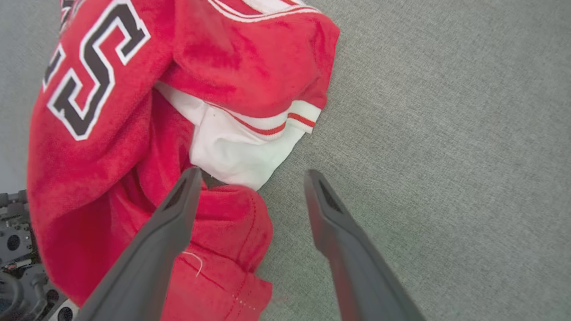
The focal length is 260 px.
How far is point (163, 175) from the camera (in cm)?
14.7
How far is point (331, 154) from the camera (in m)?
0.17
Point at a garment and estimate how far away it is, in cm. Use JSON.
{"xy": [187, 76], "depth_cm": 12.8}
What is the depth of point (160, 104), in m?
0.16
